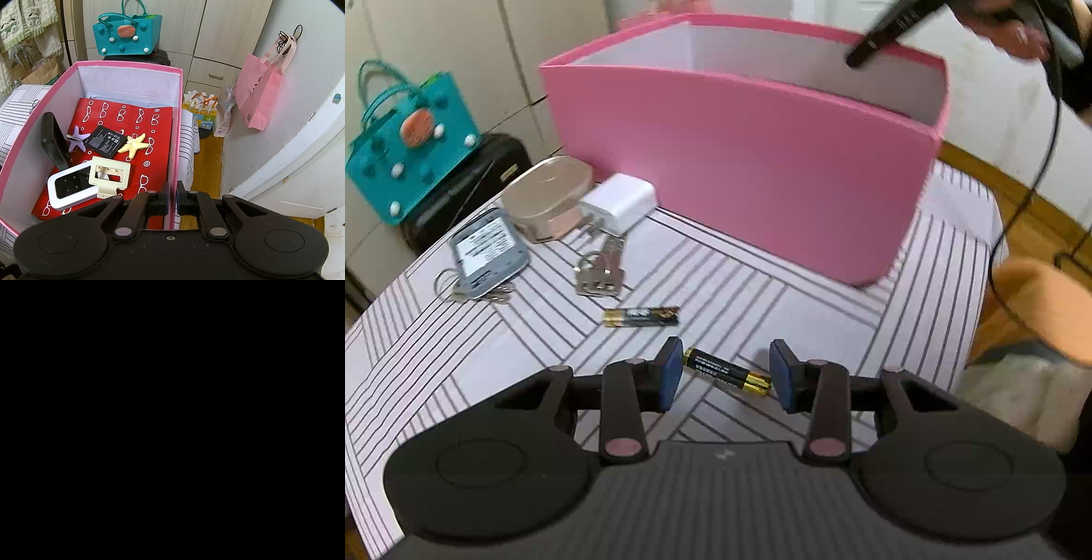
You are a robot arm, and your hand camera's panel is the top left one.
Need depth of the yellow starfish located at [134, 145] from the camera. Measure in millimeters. about 249mm
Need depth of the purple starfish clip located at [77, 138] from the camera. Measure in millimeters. about 259mm
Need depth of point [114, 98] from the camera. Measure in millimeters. about 317mm
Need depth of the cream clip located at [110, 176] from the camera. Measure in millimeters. about 217mm
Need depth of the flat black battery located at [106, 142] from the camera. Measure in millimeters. about 264mm
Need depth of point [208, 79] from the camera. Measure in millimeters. about 1016mm
